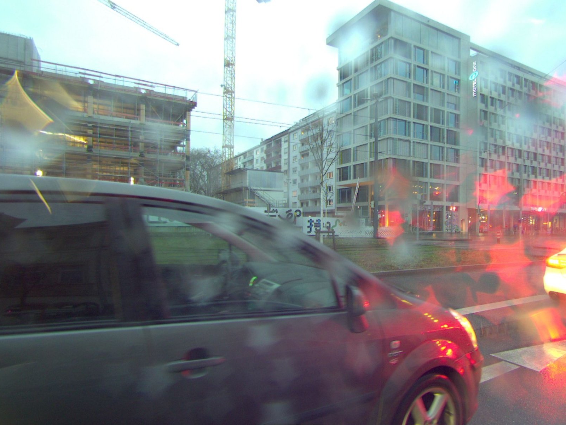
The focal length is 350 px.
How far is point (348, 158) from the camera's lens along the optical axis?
6377 cm

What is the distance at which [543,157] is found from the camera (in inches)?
2873

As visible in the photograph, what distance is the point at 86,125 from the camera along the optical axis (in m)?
39.7

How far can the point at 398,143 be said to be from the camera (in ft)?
184

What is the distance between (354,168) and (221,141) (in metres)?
25.8

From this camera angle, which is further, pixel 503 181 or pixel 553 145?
pixel 553 145

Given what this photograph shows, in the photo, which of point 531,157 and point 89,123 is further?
point 531,157

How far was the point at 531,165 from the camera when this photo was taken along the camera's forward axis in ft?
233

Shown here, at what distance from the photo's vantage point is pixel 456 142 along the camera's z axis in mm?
62672

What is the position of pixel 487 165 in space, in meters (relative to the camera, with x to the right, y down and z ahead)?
(37.97, -8.35, 63.36)

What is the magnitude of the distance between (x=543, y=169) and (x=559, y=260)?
86808 mm

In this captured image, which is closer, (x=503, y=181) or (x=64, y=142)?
(x=64, y=142)

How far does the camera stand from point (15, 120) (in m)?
36.9

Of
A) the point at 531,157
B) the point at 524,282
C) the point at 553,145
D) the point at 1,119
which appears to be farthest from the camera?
the point at 553,145

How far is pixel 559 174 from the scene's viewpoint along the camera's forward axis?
76630 mm

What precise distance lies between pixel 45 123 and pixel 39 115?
7.58m

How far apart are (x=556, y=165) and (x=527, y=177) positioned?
11.8 meters

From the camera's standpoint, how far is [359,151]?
60.9 metres

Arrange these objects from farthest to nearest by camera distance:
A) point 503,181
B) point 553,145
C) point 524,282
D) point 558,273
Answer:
point 553,145
point 503,181
point 524,282
point 558,273

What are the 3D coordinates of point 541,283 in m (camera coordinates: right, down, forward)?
(4.27, 1.12, 5.58)

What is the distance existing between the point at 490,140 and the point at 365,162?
25833 mm

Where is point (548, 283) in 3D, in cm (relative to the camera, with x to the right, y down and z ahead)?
(428, 110, 545)

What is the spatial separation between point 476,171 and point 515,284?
64.7 meters
